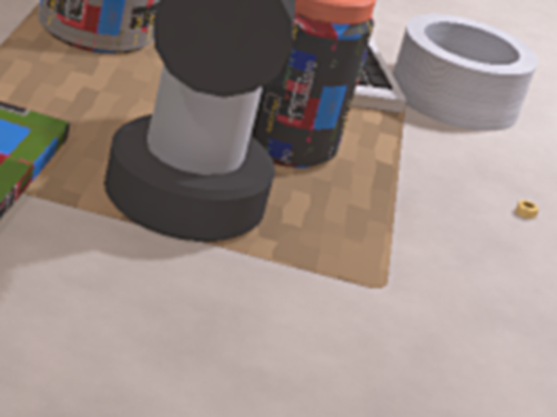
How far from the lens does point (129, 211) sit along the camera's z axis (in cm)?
71.3

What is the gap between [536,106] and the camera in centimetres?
100.3

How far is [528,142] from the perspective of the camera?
0.940 metres

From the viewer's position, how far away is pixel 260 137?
805 mm

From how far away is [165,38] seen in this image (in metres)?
0.659

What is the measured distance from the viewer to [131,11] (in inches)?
34.83

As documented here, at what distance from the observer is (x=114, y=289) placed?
66.0 centimetres
